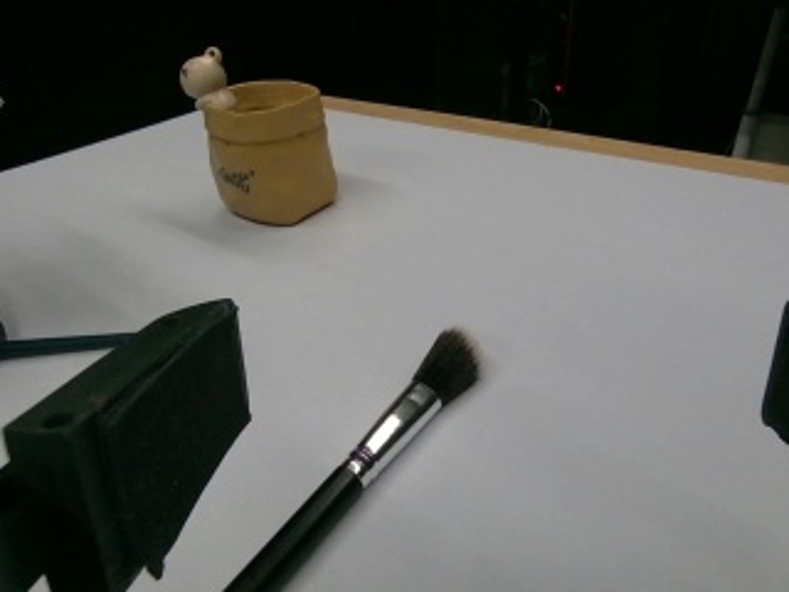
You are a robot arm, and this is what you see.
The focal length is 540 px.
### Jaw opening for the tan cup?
Roughly 8 cm

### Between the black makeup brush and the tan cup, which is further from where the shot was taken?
The tan cup

